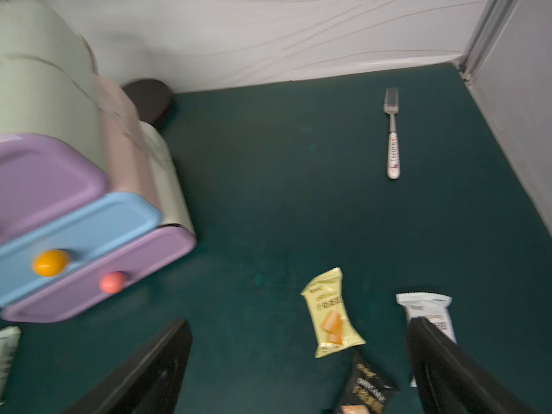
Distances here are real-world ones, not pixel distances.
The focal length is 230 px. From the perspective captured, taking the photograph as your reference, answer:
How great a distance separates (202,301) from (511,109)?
546 mm

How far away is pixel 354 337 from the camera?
0.26m

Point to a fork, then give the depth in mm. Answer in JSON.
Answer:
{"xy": [393, 136], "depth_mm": 390}

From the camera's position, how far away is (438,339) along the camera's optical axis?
0.252 ft

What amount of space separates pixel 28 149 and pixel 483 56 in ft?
2.09

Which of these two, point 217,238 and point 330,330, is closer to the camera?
point 330,330

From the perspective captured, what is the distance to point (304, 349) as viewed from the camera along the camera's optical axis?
27.3 centimetres

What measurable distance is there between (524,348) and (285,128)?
1.424 feet

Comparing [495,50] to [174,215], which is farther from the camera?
[495,50]

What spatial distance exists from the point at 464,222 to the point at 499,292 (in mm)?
88

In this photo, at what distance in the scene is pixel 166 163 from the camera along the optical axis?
356 millimetres

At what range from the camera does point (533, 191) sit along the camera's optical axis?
313 mm

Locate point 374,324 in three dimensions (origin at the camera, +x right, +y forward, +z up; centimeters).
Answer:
(11.9, 27.3, -13.1)

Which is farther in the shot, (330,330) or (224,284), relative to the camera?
(224,284)

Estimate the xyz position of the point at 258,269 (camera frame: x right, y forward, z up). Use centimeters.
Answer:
(-2.4, 32.7, -8.2)

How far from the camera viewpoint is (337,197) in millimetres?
359

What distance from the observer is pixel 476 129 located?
38.0 centimetres

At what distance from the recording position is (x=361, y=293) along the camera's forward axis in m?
0.29
